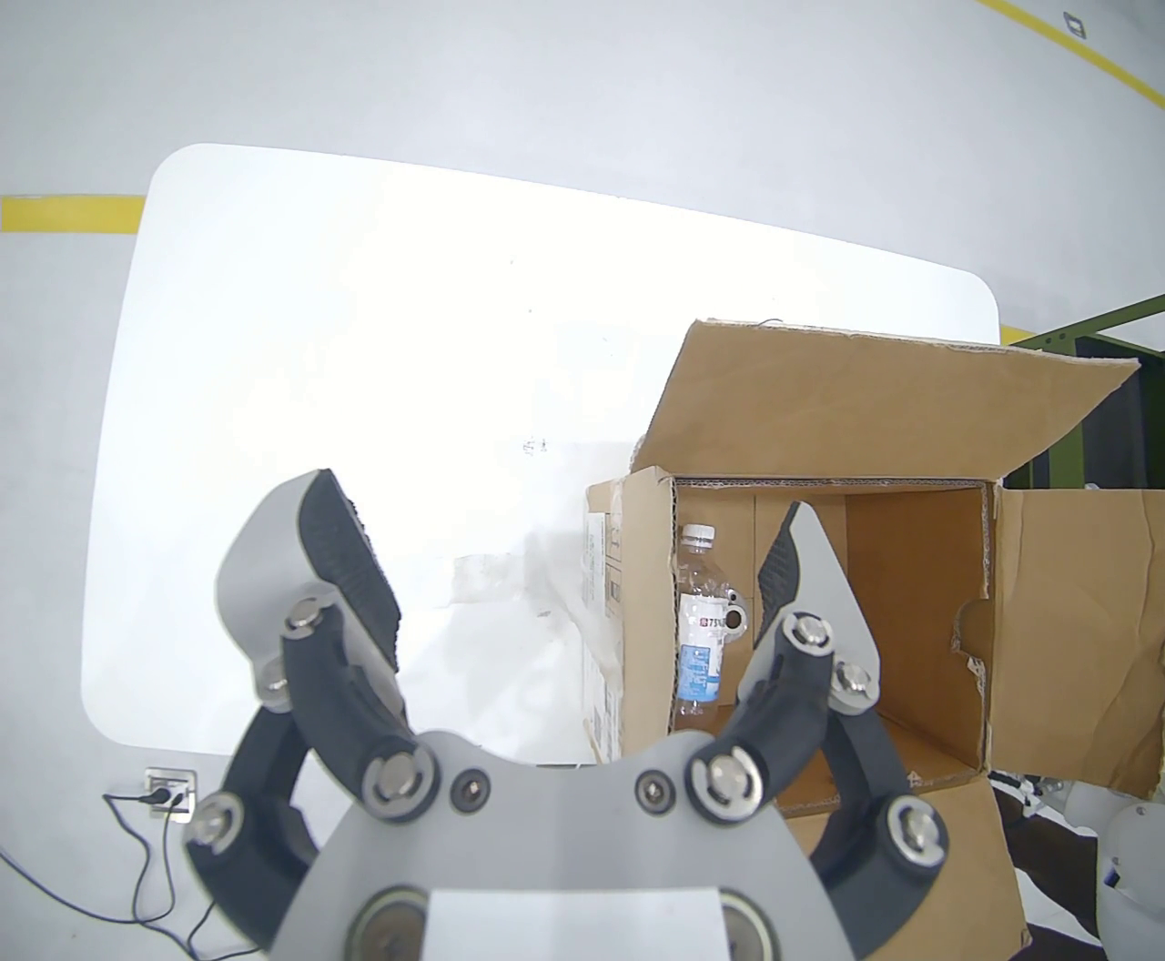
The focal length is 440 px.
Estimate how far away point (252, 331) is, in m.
0.40
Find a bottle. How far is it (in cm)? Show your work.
Position in the image: (705, 591)
Edge pixels: (701, 716), (705, 525)
Size in the image = √((705 − 701)² + (716 − 525)²) = 191 px
Actual size ≈ 17.5 cm
Depth = focal length × actual size ÷ size in the image = 440 × 17.5 ÷ 191 = 40.3 cm
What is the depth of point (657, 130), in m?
1.11
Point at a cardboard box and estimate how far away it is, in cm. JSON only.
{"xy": [1013, 612], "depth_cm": 31.8}
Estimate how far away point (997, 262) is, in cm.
127.9
